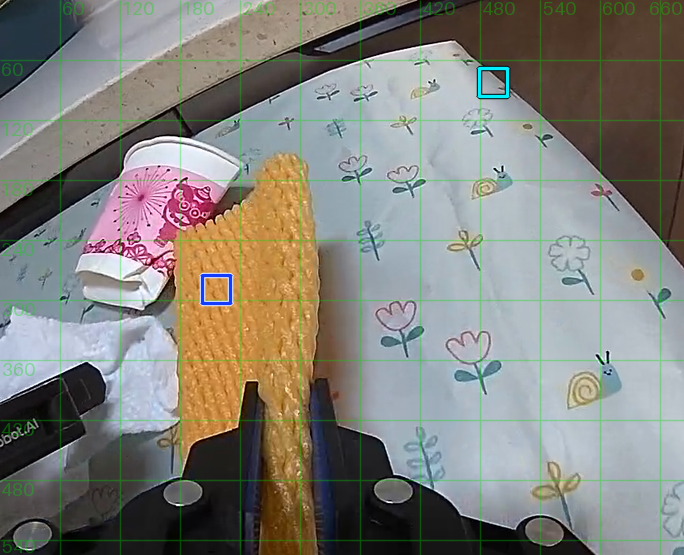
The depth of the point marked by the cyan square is 25 centimetres.
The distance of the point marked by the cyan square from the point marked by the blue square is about 20 centimetres.
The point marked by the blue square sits 16 centimetres from the camera.
